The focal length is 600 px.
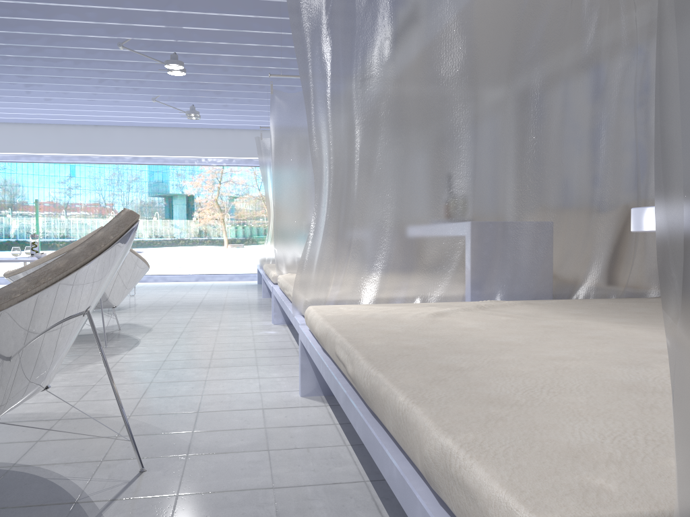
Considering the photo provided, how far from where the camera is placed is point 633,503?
0.60 metres

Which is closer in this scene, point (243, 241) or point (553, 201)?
point (553, 201)

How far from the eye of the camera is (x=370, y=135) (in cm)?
262

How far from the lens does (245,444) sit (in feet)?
6.38

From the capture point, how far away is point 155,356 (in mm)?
3437

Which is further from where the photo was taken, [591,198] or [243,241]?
[243,241]

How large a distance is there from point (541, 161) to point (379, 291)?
964mm

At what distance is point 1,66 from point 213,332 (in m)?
4.27

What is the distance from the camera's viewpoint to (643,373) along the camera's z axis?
1.11 meters

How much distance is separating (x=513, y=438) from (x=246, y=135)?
927 cm

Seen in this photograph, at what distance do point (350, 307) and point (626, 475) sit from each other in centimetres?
164

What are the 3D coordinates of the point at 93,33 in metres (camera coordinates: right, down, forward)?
(-2.19, -1.96, 5.21)

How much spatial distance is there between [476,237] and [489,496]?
2.09 metres

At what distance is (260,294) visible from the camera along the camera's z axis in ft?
24.1

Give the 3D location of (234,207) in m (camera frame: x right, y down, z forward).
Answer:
(-2.09, -0.97, 11.35)

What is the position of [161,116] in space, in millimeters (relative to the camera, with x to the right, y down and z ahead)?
(-2665, -2059, 8674)

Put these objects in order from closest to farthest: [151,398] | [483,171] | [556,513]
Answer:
[556,513] < [151,398] < [483,171]

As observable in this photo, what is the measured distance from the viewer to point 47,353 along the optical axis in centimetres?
159

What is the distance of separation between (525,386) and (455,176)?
5.66 feet

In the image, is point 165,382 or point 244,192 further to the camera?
point 244,192

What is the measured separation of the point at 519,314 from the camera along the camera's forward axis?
2.09m

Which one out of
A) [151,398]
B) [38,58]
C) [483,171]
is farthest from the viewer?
[38,58]

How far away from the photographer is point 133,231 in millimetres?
1707
